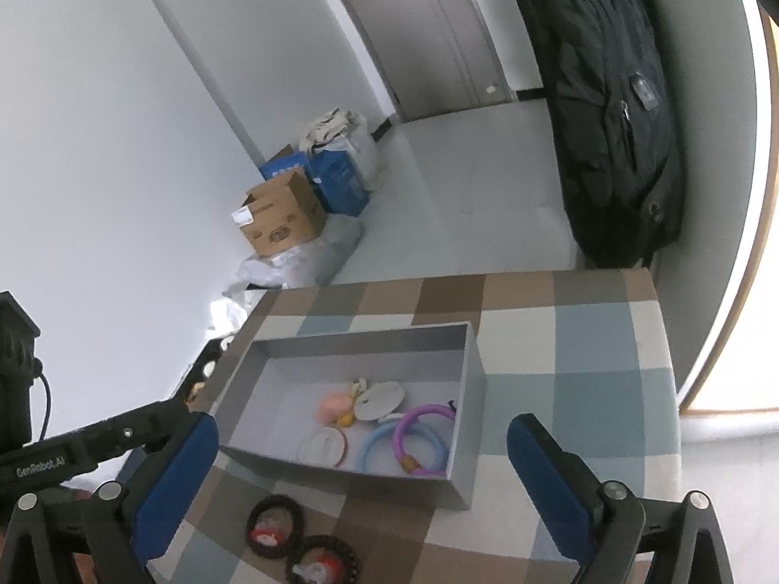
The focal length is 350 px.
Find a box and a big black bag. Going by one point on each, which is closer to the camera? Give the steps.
Box: pixel (281, 214), depth ~ 112.2 cm
Big black bag: pixel (600, 64), depth ~ 20.7 cm
Compare the depths: 20.7 < 112.2
Answer: big black bag
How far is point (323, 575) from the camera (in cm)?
16.6
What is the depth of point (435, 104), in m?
2.092
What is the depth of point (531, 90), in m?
1.728
